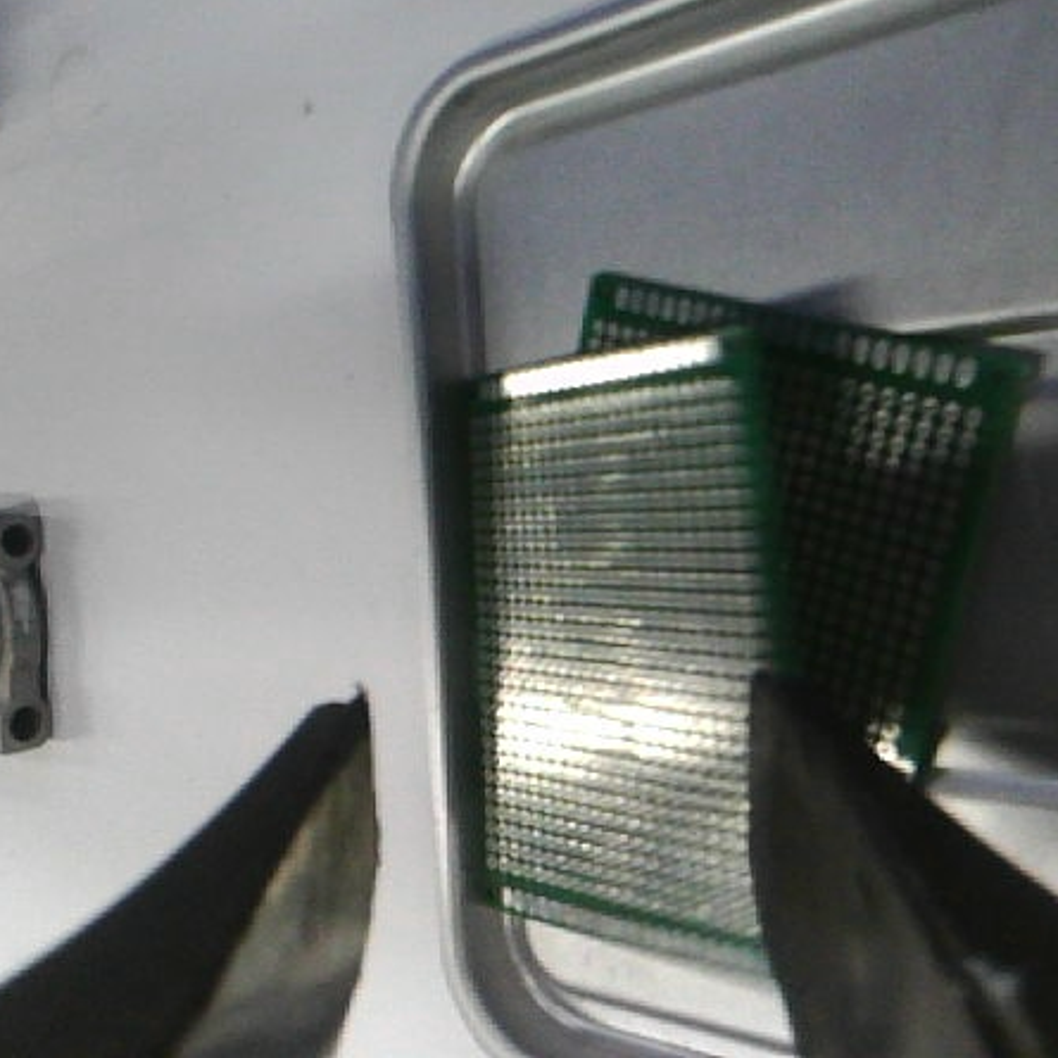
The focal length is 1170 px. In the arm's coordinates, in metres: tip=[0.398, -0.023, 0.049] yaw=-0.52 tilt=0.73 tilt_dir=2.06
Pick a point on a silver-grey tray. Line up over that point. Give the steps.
Silver-grey tray: pixel (997, 129)
Where the gripper would land: (767, 704)
Offset right in the picture ≈ 0.031 m
Offset up in the picture ≈ 0.067 m
Picture right, in the arm's axes = (cos(yaw), sin(yaw)) = (cos(-0.52), sin(-0.52)) = (0.868, -0.497)
Picture up, in the arm's axes = (-sin(yaw), cos(yaw)) = (0.497, 0.868)
Move = offset right * picture right + offset up * picture up = 0.031 * (0.868, -0.497) + 0.067 * (0.497, 0.868) = (0.060, 0.043) m
Target = tip + move = (0.398, -0.023) + (0.060, 0.043) = (0.458, 0.020) m
Length of the move = sqrt(0.060^2 + 0.043^2) = 0.074 m
Already lined up (within 0.02 m)? 0.074 >= 0.02, so no
